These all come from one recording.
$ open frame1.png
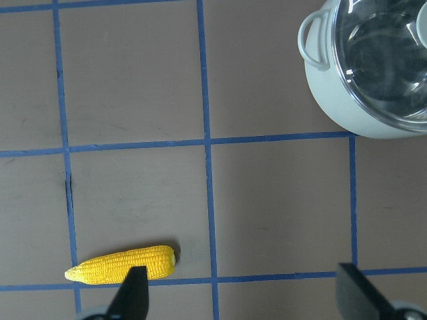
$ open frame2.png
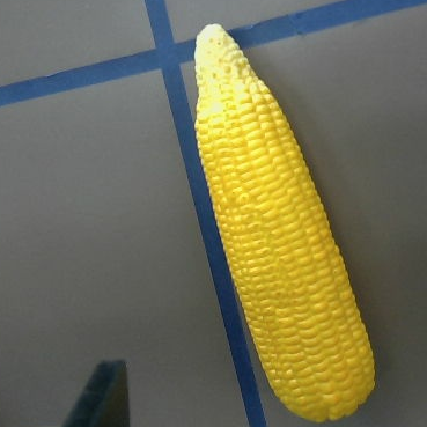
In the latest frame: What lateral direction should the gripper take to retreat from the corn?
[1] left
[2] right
1
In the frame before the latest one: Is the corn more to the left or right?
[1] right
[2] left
2
